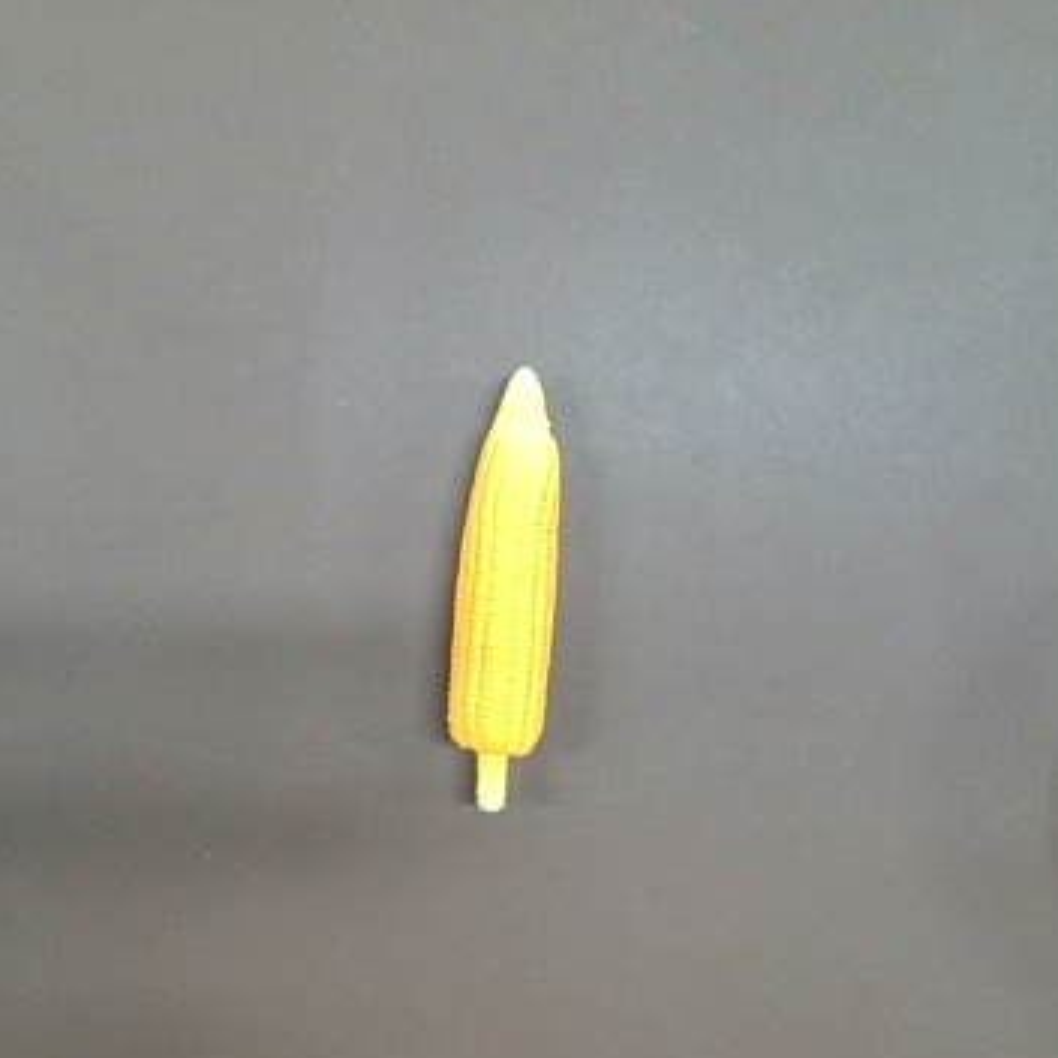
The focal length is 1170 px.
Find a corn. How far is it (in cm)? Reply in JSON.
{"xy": [509, 590], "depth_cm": 53.3}
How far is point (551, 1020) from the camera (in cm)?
61.6
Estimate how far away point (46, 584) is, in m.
0.578
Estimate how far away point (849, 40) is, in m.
0.523
